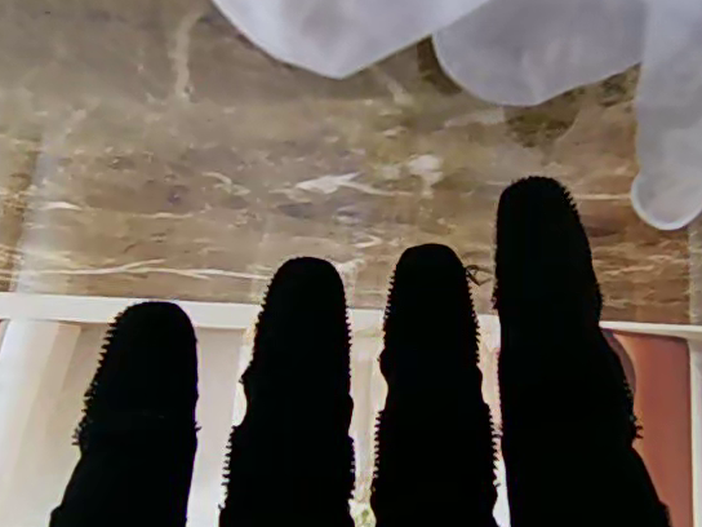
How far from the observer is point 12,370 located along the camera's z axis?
0.544 m

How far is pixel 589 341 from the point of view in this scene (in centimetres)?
10.2

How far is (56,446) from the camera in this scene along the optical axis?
513mm

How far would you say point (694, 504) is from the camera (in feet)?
1.194

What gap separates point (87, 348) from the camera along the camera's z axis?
52.4cm

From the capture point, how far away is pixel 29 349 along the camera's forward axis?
0.542 metres
